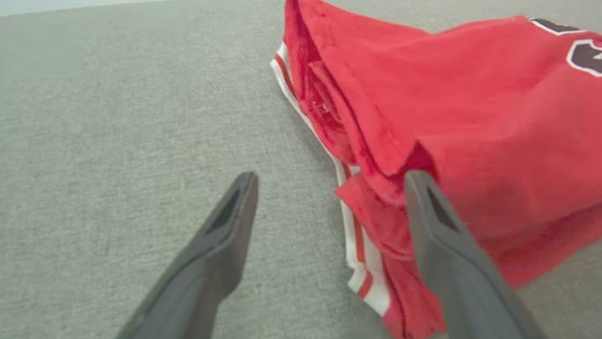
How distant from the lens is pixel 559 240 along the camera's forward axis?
15.9 centimetres

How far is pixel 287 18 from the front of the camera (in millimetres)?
221

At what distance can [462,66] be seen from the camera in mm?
200

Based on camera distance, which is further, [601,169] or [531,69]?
[531,69]

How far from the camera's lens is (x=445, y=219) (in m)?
0.087

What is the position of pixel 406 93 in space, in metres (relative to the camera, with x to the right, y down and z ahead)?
(0.054, -0.039, 0.186)

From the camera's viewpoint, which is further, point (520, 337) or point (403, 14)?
point (403, 14)

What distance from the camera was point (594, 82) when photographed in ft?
0.564

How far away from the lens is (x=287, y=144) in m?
0.207

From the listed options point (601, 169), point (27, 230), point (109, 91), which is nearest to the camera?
point (601, 169)

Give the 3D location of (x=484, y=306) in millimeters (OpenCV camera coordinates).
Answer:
(35, 26, 67)

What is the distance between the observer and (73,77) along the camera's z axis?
26.0cm

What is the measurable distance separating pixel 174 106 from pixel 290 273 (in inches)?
5.19

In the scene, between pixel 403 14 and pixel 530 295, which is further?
pixel 403 14

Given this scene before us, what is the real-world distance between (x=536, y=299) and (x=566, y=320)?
0.55 inches

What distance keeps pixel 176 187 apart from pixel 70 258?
5.4cm

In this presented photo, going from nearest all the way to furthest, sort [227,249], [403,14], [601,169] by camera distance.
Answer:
[227,249] → [601,169] → [403,14]

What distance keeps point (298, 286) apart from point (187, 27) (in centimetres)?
25.6

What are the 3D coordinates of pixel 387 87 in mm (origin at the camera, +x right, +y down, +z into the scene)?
(45, -41, 186)

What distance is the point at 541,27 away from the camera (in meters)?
0.214

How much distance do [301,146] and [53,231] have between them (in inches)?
4.92

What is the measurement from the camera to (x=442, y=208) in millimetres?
89

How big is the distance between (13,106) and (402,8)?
1.105 ft
